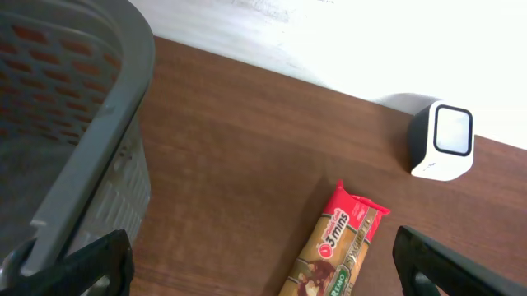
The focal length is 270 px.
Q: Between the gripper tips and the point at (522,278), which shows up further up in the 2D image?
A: the gripper tips
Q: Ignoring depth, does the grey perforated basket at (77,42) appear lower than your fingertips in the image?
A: no
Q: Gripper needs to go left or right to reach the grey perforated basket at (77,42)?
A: left
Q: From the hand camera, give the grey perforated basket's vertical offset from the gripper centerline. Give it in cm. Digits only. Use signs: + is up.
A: 5.5
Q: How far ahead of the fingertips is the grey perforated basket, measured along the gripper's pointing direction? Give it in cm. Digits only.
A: 16.2
